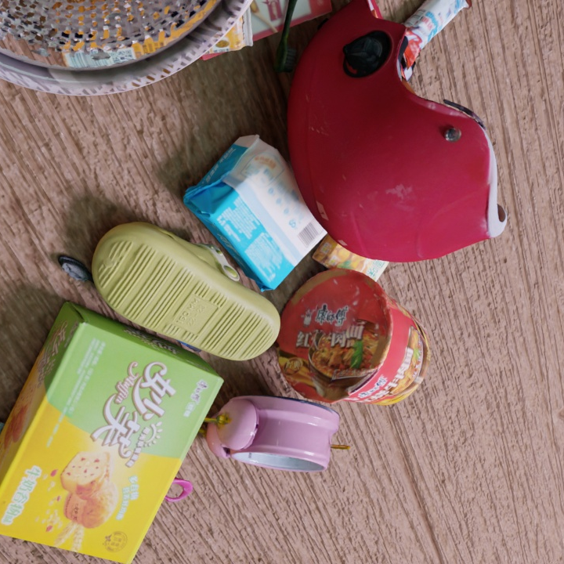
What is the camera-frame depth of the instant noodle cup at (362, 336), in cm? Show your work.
Opposite edges: (276, 342), (428, 342)
Real size parallel to the image plane ≈ 15.9 cm
Size in the image = 428 − 276 = 152 px
Focal length ≈ 720 px
Distance from the camera = focal length × real size ÷ size in the image = 720 × 15.9 ÷ 152 = 75.3 cm
